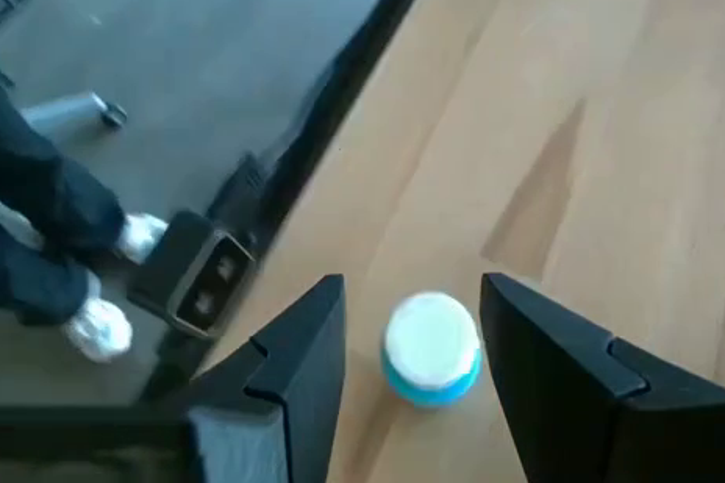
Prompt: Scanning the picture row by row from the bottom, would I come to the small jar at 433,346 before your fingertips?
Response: Yes.

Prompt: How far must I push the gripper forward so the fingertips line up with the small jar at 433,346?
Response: 27 millimetres.

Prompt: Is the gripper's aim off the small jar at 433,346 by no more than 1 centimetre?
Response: no

